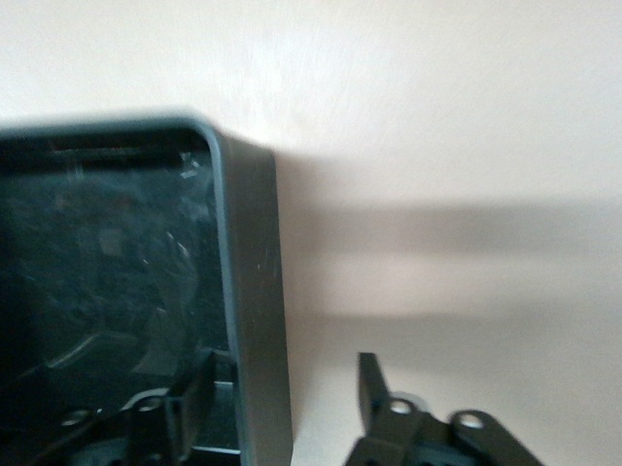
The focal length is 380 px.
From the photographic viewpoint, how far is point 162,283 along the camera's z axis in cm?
25.4

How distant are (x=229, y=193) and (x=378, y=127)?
11.5cm

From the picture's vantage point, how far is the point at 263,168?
196 mm

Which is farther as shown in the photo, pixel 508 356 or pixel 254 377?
pixel 508 356

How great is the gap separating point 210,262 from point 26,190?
0.14 metres

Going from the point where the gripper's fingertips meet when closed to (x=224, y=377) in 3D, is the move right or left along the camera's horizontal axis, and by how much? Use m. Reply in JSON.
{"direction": "left", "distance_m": 0.051}

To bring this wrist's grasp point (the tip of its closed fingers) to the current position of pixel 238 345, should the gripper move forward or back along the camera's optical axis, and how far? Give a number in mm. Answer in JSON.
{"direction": "back", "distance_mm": 22}

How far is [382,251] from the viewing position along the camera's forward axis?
0.23 metres

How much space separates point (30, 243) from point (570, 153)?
34.9 cm

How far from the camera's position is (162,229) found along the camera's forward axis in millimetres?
246

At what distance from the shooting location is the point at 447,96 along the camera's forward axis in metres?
0.20

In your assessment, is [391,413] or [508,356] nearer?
[391,413]

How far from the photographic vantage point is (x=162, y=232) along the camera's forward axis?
0.807 feet

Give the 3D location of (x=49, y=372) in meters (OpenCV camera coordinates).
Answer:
(-0.202, 0.105, 0.285)

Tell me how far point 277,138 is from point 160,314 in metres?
0.14

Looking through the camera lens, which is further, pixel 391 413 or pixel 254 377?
pixel 254 377

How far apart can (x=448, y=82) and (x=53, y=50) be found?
246mm

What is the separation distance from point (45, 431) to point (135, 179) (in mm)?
171

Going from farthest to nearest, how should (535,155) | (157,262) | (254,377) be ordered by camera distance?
(157,262), (535,155), (254,377)

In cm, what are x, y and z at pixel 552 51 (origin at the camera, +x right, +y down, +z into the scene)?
(12.3, -9.4, 19.2)

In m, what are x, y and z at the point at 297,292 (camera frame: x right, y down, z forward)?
(-0.010, 0.038, 0.243)

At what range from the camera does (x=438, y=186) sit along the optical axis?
0.705 feet

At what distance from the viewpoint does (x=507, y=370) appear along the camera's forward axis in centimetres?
23.0

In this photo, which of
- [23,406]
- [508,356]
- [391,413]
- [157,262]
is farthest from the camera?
[23,406]

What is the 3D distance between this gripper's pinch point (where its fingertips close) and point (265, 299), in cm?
4.0

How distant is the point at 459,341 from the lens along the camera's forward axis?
231 mm

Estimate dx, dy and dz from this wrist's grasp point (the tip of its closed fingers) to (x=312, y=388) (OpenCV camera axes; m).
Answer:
(0.010, 0.046, 0.092)
